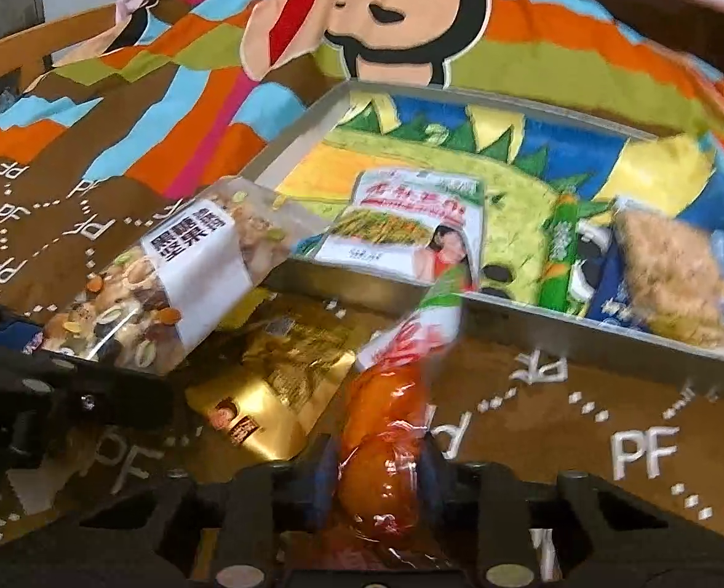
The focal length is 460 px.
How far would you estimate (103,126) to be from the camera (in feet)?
1.284

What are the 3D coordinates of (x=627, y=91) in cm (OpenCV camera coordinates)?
(27.9, -22.3, 39.7)

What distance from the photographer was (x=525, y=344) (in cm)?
22.8

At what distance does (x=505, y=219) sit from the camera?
31.1 cm

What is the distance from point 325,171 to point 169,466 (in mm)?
265

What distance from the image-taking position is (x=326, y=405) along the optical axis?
0.211 meters

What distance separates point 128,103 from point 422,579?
51.4 centimetres

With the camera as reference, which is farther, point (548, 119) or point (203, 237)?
point (548, 119)

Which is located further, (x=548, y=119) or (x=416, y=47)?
(x=416, y=47)

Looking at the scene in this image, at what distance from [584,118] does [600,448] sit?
1.014 ft

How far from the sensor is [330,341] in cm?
24.4

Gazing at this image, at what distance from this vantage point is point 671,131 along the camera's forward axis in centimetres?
38.1

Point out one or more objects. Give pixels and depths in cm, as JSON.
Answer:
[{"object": "orange snack packet", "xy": [384, 402], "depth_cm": 13.0}, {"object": "nut bar packet", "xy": [174, 277], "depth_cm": 14.7}, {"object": "gold packet", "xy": [277, 384], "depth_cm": 21.5}, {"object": "metal tray", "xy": [617, 341], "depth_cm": 19.9}]

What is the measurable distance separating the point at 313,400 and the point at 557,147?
0.316 metres

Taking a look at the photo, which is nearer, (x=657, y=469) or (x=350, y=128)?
(x=657, y=469)

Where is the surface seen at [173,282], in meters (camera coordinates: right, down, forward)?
(-0.064, -0.005, 0.147)

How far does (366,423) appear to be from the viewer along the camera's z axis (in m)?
0.127

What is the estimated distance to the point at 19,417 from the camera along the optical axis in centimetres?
7.4
